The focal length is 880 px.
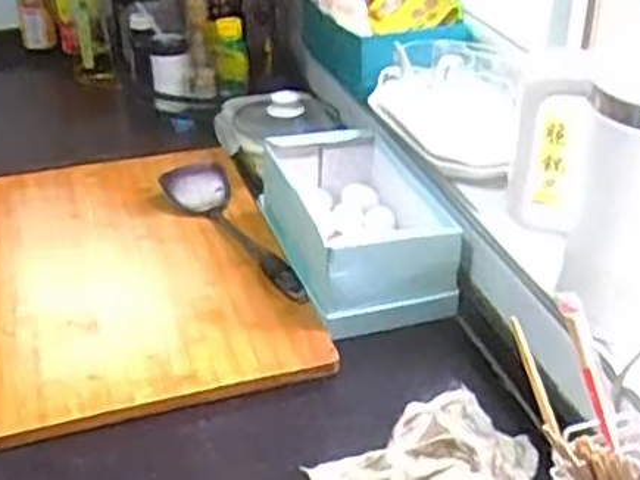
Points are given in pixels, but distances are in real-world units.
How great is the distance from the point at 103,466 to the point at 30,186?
0.528 metres

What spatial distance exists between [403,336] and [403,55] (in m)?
0.376

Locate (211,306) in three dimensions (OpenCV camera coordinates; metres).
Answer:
(-0.120, 0.074, 0.971)

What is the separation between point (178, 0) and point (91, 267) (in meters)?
0.601

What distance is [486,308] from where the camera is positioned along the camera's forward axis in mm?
970

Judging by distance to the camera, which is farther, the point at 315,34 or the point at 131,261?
the point at 315,34

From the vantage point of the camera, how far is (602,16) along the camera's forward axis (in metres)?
0.956

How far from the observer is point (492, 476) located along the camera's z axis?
0.766 meters

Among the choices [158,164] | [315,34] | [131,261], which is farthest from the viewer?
[315,34]

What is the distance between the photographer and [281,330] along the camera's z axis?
3.130ft

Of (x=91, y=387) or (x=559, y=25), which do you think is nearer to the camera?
(x=91, y=387)

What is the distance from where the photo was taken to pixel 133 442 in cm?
82.7

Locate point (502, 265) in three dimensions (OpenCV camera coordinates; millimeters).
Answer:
(202, 29, 969)

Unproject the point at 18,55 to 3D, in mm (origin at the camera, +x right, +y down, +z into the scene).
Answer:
(-569, -348, 1667)

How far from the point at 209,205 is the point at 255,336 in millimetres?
278

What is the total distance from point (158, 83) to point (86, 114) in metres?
0.176

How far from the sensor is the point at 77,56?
1595 millimetres

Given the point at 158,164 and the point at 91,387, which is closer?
the point at 91,387

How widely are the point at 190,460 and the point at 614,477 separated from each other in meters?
0.405

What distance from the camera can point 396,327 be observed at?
3.195 ft

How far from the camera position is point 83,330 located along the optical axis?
93.8 cm

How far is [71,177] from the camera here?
122.7 cm

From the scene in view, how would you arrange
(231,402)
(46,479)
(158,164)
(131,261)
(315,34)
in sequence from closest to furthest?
1. (46,479)
2. (231,402)
3. (131,261)
4. (158,164)
5. (315,34)
